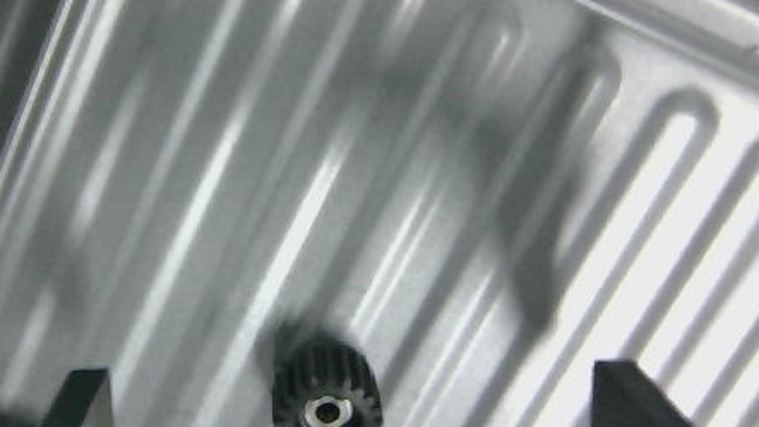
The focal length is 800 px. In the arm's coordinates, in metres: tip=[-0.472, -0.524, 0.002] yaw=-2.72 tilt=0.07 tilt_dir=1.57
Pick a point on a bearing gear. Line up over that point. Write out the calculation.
Bearing gear: pixel (328, 412)
Going straight down, the gripper lands at: (347, 385)
Error right in the picture ≈ -0.004 m
Error up in the picture ≈ -0.006 m
Picture right, in the arm's axes = (cos(yaw), sin(yaw)) = (cos(-2.72), sin(-2.72)) = (-0.912, -0.409)
Picture up, in the arm's axes = (-sin(yaw), cos(yaw)) = (0.409, -0.912)
Move = error right × picture right + error up × picture up = -0.004 × (-0.912, -0.409) + (-0.006) × (0.409, -0.912) = (0.001, 0.007) m
New position = tip + move = (-0.472, -0.524) + (0.001, 0.007) = (-0.471, -0.517) m
Length of the move = √(0.001² + 0.007²) = 0.007 m
Lined up before moving (within 0.02 m)? 0.007 < 0.02, so yes
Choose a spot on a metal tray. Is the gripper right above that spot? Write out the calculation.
Metal tray: pixel (305, 45)
Going straight down, the gripper lands at: (347, 385)
Error right in the picture ≈ -0.006 m
Error up in the picture ≈ 0.069 m
Picture right, in the arm's axes = (cos(yaw), sin(yaw)) = (cos(-2.72), sin(-2.72)) = (-0.912, -0.409)
Picture up, in the arm's axes = (-sin(yaw), cos(yaw)) = (0.409, -0.912)
Move = error right × picture right + error up × picture up = -0.006 × (-0.912, -0.409) + 0.069 × (0.409, -0.912) = (0.034, -0.060) m
New position = tip + move = (-0.472, -0.524) + (0.034, -0.060) = (-0.438, -0.584) m
Length of the move = √(0.034² + (-0.060)²) = 0.069 m
Lined up (within 0.02 m)? 0.069 ≥ 0.02, so no
